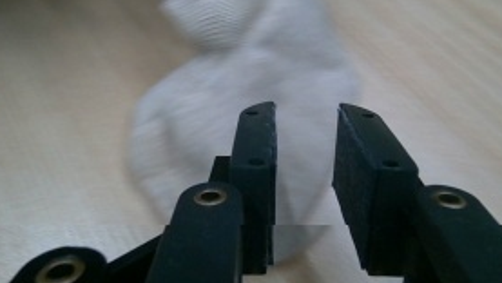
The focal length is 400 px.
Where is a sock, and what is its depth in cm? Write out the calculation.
Position in the image: (252, 60)
Edges: (181, 66), (358, 96)
Span in the image = √((358 - 181)² + (96 - 66)²) = 180 px
True span ≈ 7.6 cm
Depth = focal length · true span / span in the image = 400 · 7.6 / 180 = 16.9 cm
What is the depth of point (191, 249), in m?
0.058
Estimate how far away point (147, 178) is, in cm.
14.1
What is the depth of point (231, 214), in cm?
6.5
